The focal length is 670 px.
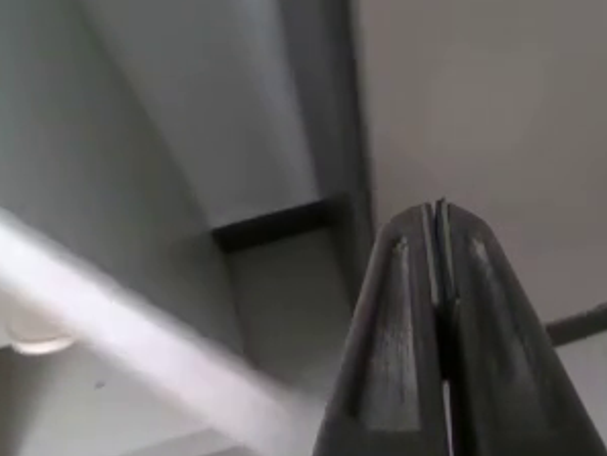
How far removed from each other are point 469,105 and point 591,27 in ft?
0.25

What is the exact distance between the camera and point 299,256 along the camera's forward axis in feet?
3.62

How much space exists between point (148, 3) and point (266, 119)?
22.4cm

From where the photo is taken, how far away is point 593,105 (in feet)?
1.35

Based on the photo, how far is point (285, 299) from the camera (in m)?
1.08

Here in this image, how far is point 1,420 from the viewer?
0.89 m

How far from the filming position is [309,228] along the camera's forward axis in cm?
111.3

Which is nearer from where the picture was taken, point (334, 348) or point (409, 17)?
point (409, 17)

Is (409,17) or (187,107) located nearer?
(409,17)

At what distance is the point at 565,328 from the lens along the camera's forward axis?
923 millimetres

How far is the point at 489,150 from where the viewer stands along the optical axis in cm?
42.6

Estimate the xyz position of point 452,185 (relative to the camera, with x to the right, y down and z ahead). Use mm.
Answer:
(101, -29, 451)

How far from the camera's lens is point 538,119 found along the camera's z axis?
0.41 m

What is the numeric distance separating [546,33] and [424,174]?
12.1cm

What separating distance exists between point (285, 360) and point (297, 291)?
4.45 inches

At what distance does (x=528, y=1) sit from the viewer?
31.8 centimetres

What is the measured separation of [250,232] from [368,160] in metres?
0.69

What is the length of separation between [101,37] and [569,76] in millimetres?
464

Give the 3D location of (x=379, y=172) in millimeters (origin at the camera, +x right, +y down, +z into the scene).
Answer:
(47, -34, 412)

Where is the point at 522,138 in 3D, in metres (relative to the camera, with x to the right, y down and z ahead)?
(0.141, -0.058, 0.424)
